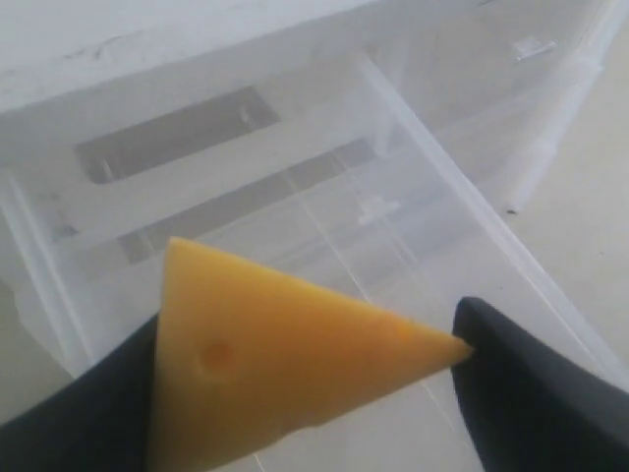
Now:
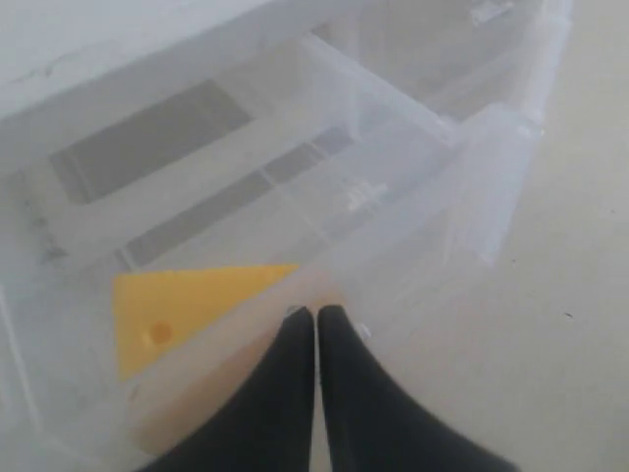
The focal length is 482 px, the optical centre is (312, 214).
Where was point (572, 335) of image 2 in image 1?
hidden
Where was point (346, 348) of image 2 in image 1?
on the gripper
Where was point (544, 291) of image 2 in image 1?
[515, 320]
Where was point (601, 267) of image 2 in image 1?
[570, 304]
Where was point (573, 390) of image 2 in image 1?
hidden
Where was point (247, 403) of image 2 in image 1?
on the gripper
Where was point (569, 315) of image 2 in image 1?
hidden
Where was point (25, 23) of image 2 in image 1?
out of view
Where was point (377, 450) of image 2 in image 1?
on the gripper
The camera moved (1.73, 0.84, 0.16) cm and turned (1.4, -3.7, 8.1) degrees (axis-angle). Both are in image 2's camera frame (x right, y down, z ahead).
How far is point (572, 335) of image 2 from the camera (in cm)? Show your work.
Same point in image 1: hidden, so can't triangulate
Estimated depth ≈ 30.8 cm
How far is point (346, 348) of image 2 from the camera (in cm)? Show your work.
Same point in image 1: it moves with the camera, so can't triangulate
Estimated depth ≈ 9.2 cm
